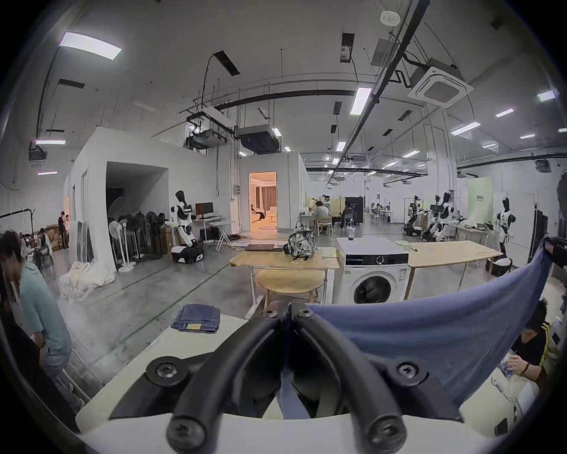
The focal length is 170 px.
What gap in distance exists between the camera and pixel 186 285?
2463 millimetres

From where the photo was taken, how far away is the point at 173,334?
66.1 centimetres

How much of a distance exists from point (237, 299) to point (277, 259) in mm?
1124

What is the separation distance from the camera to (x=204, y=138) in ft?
14.631

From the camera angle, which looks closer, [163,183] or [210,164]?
[163,183]

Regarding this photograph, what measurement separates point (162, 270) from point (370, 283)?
12.162 feet

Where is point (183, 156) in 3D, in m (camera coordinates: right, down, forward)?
(-3.008, -2.124, 4.187)

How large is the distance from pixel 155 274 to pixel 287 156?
552.2 cm

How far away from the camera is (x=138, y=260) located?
3.083m

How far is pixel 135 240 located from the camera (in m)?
3.074

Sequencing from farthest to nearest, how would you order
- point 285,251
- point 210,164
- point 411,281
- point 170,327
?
point 210,164, point 285,251, point 411,281, point 170,327

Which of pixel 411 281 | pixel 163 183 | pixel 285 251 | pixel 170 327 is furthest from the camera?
pixel 163 183

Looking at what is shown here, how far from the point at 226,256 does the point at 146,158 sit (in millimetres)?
3199

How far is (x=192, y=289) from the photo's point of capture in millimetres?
2346

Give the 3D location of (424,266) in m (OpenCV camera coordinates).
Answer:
(1.207, 0.333, 1.088)

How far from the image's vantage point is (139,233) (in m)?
3.346

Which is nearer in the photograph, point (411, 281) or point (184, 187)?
point (411, 281)

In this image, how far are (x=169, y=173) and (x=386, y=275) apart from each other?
5037mm

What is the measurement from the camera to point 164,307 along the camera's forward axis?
1796mm

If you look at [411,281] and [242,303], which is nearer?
[411,281]

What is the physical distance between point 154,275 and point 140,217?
165.5 cm

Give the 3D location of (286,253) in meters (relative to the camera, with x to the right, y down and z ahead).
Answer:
(0.030, 0.259, 1.654)

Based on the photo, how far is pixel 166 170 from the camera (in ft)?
12.235
